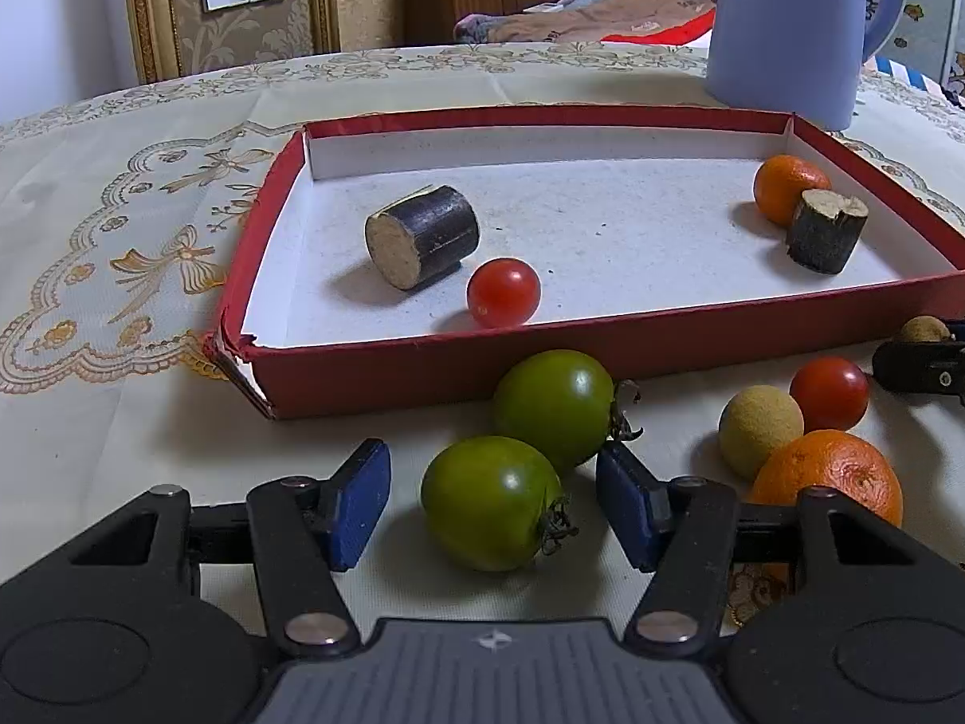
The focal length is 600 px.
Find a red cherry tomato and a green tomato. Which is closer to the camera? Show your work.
Red cherry tomato: at (505, 288), depth ≈ 20.4 cm
Green tomato: at (554, 399), depth ≈ 14.9 cm
Comparison: 14.9 < 20.4
Closer: green tomato
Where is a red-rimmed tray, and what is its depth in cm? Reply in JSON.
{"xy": [651, 249], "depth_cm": 27.0}
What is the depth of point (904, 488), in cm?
15.3
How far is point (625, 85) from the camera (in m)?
0.506
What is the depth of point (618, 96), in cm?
47.6
